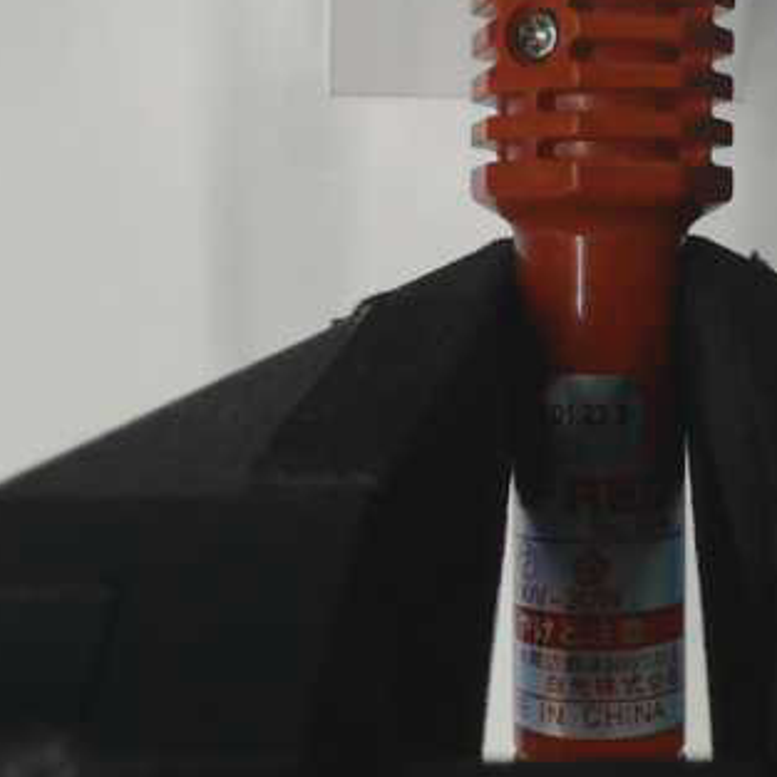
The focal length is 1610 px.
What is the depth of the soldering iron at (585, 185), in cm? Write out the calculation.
True size: about 2.4 cm
Opposite edges: (474, 184), (730, 188)
Apparent size = sqrt((730 - 474)^2 + (188 - 184)^2) = 256 px
Distance from the camera = focal length * true size / apparent size = 1610 * 2.4 / 256 = 15.1 cm
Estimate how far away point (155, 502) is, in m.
0.078
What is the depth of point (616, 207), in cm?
14.8
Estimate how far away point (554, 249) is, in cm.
15.0
